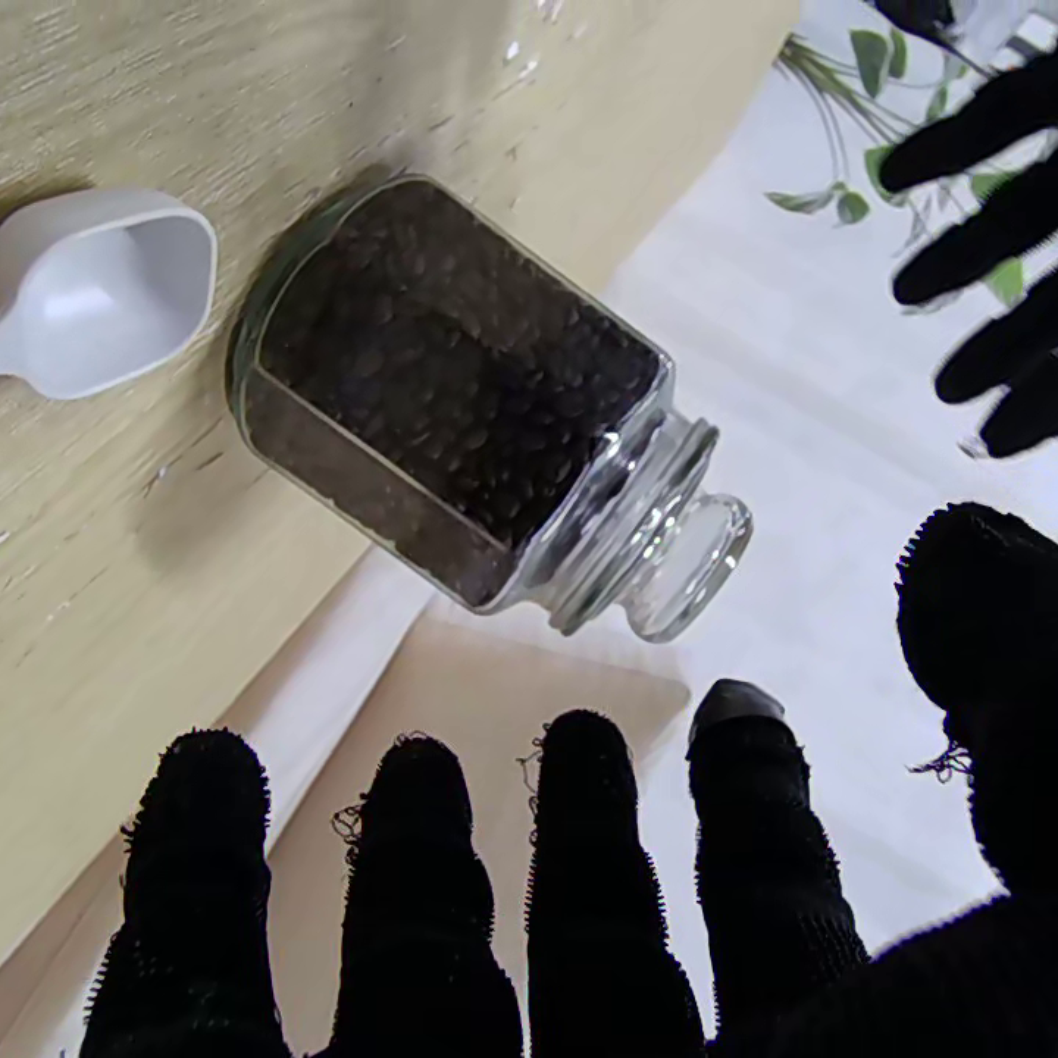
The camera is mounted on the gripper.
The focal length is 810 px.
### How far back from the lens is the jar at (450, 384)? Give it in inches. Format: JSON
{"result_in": 9.6}

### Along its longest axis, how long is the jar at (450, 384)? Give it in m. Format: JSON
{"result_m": 0.183}

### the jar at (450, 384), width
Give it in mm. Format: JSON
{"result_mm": 111}

